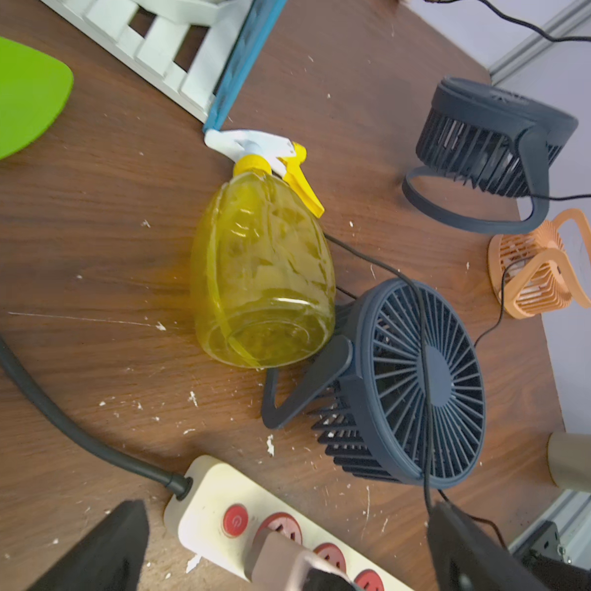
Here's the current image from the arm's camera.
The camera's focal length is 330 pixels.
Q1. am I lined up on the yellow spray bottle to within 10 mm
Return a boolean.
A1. false

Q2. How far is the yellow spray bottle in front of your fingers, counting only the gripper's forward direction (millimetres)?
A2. About 107 mm, forward only.

